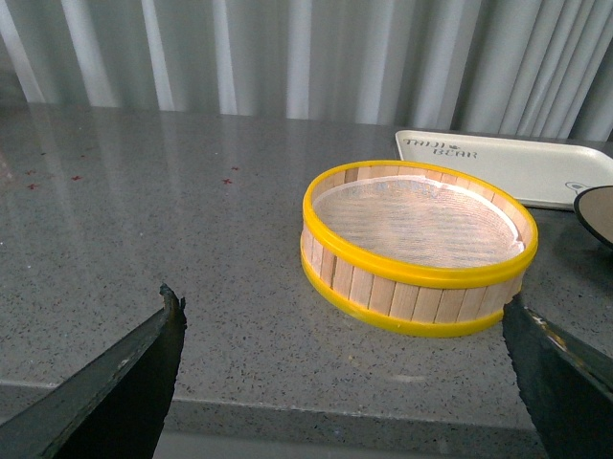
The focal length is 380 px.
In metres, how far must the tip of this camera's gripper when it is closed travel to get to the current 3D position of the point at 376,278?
0.200

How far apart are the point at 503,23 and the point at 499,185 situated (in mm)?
331

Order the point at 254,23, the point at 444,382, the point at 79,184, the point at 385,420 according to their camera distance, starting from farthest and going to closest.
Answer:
the point at 254,23 > the point at 79,184 > the point at 444,382 > the point at 385,420

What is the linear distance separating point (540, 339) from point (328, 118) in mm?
790

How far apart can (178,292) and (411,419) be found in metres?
0.217

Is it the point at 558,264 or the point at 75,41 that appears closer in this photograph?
the point at 558,264

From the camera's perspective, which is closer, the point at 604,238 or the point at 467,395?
the point at 467,395

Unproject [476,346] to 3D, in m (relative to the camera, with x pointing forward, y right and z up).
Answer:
(0.305, 0.137, -0.089)

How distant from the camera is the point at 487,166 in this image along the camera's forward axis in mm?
647

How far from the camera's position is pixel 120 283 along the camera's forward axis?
348 millimetres

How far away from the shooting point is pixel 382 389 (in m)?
0.267

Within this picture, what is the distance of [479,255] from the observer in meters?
0.361

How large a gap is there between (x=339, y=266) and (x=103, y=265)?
0.230 m

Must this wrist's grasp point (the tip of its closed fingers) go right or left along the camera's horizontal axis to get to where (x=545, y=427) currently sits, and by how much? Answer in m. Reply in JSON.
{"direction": "right", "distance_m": 0.045}

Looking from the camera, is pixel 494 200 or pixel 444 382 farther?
pixel 494 200

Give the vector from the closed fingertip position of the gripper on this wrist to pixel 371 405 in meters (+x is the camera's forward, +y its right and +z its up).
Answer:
(0.154, 0.035, -0.093)

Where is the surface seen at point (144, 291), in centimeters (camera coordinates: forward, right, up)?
(34.1, -14.5, -5.0)

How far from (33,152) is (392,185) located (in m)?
0.559

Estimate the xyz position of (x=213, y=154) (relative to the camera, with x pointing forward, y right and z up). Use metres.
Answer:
(0.626, -0.152, 0.133)

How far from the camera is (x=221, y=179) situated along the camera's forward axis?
1.796 ft

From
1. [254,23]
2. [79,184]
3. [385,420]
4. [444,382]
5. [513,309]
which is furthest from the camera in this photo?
[254,23]

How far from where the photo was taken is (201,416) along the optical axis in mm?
260

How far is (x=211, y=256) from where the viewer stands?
15.28 inches

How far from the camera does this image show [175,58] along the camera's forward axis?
77.0 cm

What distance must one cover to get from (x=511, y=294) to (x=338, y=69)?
1.988ft

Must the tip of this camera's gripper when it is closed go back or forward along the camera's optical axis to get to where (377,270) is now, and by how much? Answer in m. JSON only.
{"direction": "forward", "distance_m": 0.188}

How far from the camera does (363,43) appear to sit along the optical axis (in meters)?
0.740
